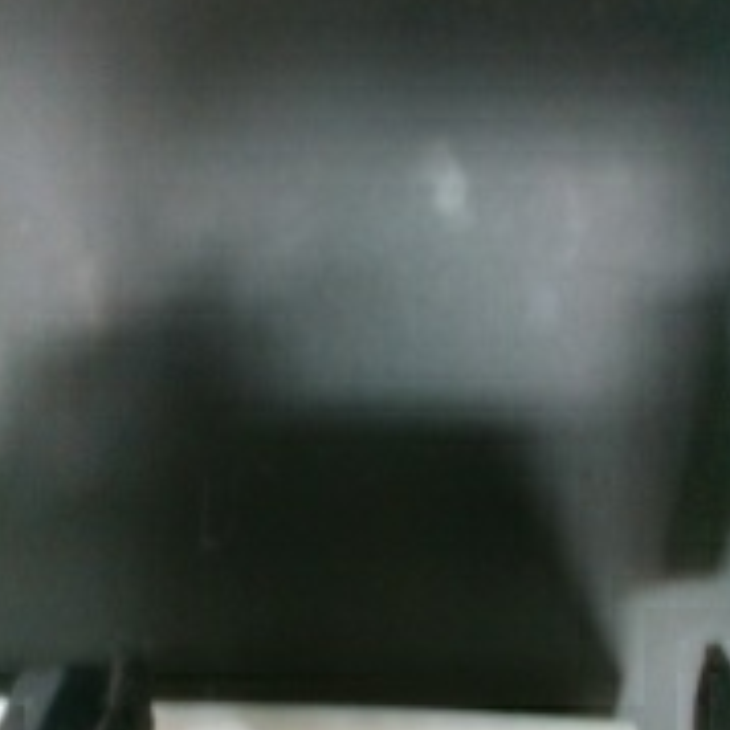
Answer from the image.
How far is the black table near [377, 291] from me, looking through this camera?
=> Roughly 8.0 cm.
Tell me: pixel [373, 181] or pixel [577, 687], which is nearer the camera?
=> Pixel [373, 181].
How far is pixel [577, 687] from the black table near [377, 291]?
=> Roughly 5.3 cm.
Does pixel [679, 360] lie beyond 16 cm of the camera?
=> No.
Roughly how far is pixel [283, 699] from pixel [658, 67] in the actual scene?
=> Roughly 7.7 cm.
